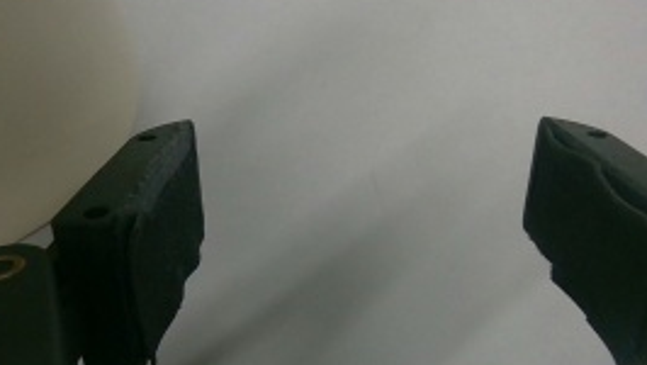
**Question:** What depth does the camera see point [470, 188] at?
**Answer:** 14.6 centimeters

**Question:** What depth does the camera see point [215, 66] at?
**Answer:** 14.8 centimeters

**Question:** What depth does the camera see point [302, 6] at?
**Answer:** 15.7 centimeters

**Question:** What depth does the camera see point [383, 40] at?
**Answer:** 15.7 centimeters

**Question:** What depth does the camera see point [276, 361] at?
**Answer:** 12.9 centimeters

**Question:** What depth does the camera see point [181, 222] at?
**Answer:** 9.1 centimeters

